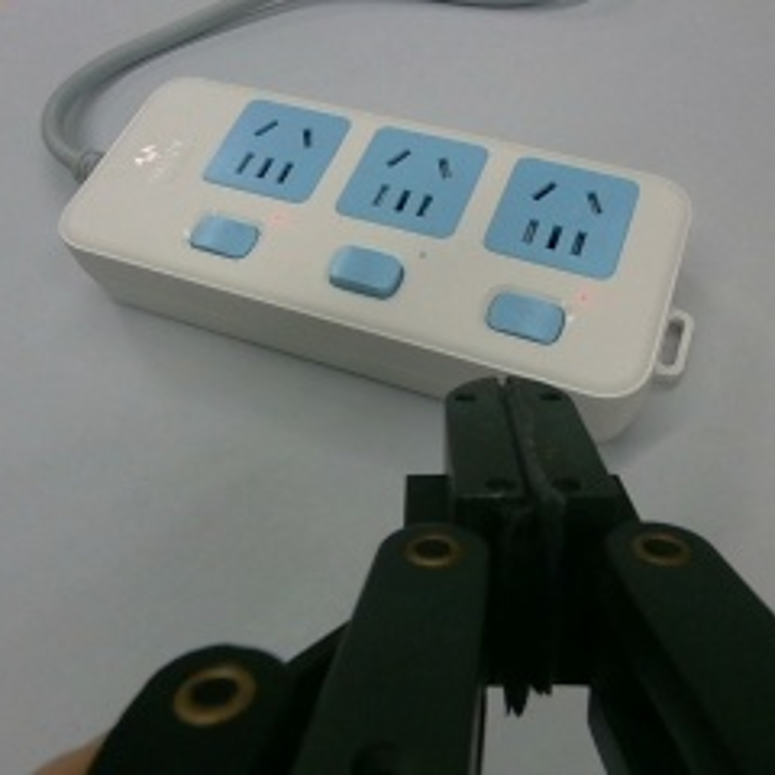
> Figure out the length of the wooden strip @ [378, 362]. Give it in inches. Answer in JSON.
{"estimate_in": null}
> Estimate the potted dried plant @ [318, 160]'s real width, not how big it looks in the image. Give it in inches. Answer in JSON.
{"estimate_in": null}
